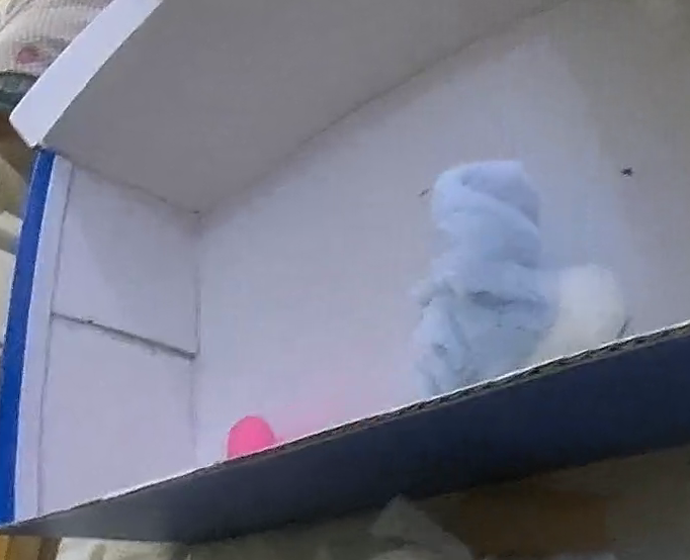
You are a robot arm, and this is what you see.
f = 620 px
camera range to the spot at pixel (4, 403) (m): 0.26
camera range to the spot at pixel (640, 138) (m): 0.22
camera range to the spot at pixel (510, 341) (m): 0.18
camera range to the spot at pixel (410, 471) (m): 0.16
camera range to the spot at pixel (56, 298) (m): 0.31
